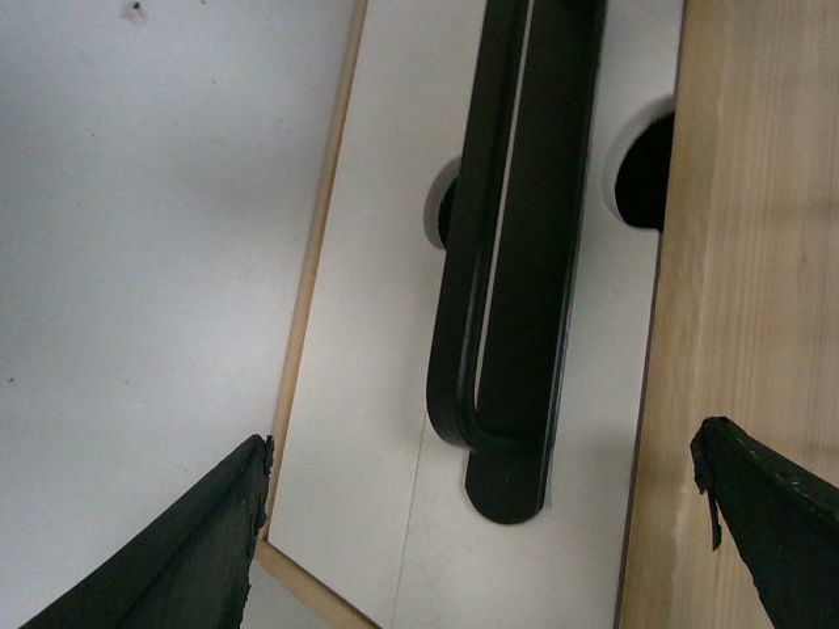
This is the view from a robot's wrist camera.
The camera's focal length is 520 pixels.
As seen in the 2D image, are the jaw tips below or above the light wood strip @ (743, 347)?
In the 2D image, the jaw tips are below the light wood strip @ (743, 347).
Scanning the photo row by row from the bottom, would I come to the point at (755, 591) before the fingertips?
Yes.
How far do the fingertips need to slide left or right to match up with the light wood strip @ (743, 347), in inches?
Estimate: 3.0 in to the right.
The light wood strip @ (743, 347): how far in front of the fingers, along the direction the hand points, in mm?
Around 39 mm to go.
